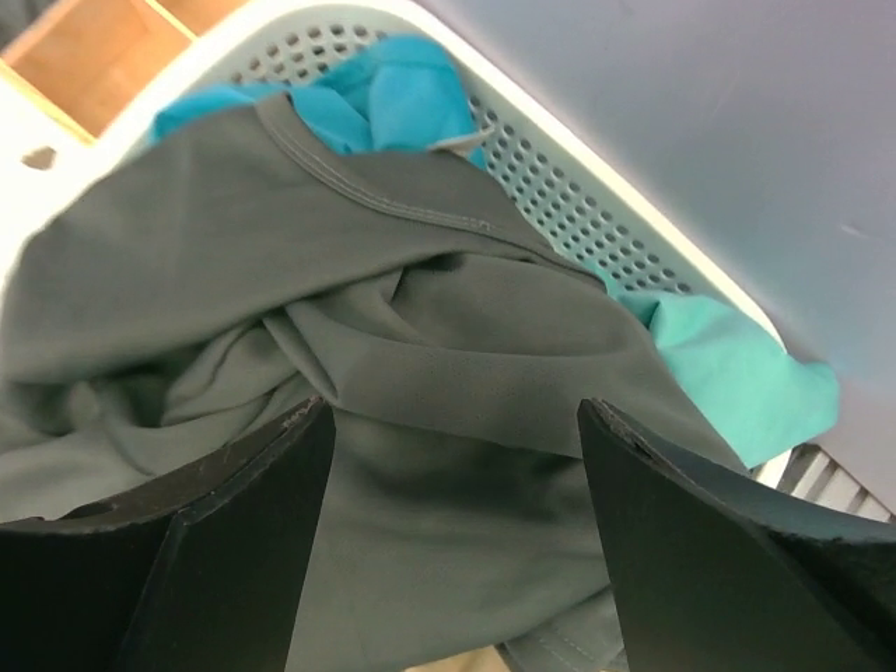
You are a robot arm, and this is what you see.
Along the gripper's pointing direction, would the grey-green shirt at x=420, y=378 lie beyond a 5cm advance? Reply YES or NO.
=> NO
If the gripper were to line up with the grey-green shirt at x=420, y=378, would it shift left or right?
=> left
